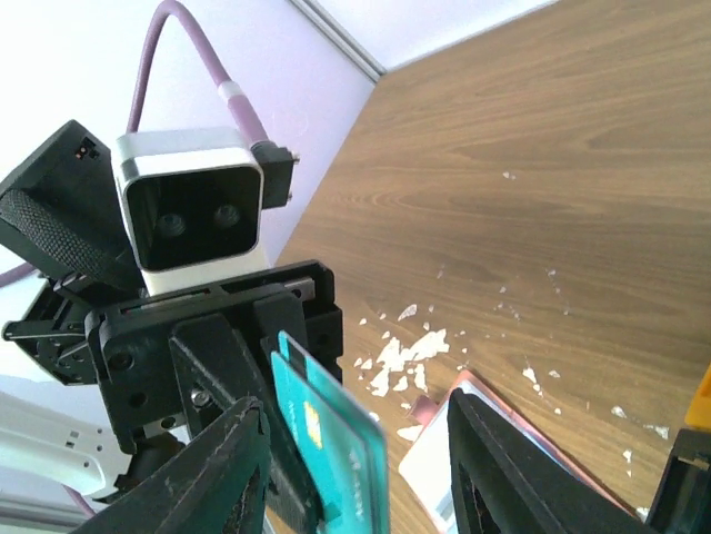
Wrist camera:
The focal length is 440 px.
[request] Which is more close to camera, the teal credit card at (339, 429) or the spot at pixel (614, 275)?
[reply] The teal credit card at (339, 429)
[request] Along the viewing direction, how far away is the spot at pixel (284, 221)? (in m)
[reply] About 0.850 m
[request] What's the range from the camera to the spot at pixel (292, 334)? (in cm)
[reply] About 16.0 cm
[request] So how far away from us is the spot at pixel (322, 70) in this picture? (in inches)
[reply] About 33.7 in
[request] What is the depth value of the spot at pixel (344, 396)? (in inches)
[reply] About 3.9 in
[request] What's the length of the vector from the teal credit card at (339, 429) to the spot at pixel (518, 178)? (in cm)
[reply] About 39.9 cm
